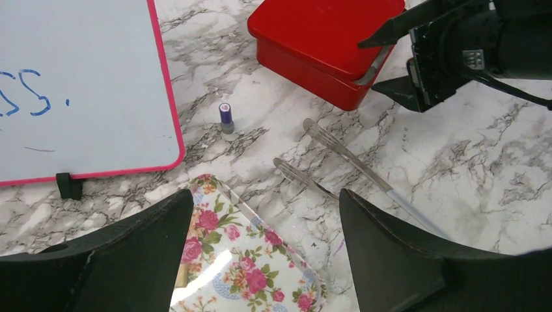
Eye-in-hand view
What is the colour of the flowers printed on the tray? Pink
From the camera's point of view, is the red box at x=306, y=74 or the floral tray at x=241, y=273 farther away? red box
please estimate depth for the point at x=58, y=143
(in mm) 309
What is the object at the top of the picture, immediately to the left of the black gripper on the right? A red box
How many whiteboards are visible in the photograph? There is one whiteboard visible.
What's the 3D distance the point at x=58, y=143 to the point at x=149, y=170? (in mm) 98
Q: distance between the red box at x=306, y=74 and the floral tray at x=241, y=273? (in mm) 283
